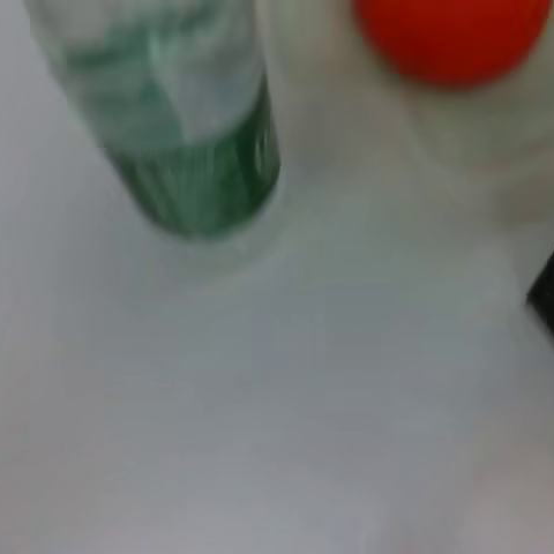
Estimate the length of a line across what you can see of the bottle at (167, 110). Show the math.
True size ≈ 5.8 cm
Edges: (89, 124), (268, 94)
Size in the image = √((268 - 89)² + (124 - 94)²) = 181 px
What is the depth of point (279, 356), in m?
0.282
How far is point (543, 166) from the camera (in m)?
0.307
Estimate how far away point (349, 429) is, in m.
0.271
